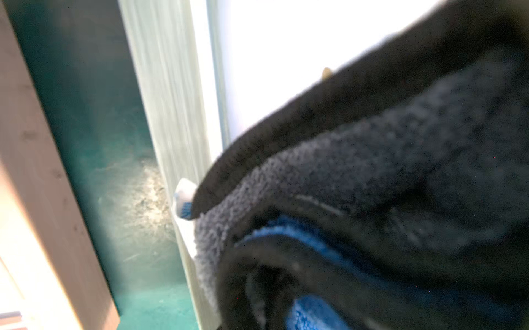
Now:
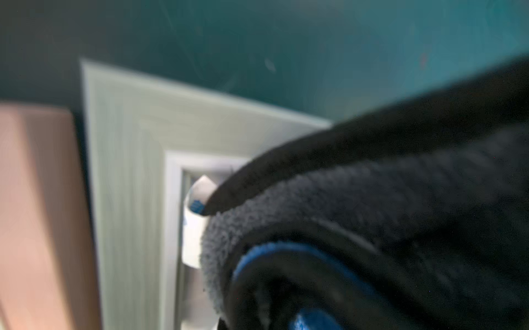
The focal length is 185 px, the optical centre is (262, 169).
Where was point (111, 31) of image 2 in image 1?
out of view
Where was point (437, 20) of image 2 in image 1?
out of view
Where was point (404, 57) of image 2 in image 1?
out of view
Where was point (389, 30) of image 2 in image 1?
out of view
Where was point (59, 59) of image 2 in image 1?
out of view
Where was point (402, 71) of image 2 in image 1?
out of view
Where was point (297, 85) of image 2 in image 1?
out of view
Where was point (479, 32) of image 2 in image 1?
out of view
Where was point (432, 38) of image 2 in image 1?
out of view
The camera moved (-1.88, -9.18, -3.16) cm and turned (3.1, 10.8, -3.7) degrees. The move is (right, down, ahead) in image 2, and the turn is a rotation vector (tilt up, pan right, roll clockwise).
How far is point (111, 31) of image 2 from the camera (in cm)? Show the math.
Same point in image 1: out of view, so can't triangulate
Estimated depth ≈ 5.5 cm
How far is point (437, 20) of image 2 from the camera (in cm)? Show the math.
Same point in image 1: out of view, so can't triangulate
Estimated depth ≈ 9.6 cm
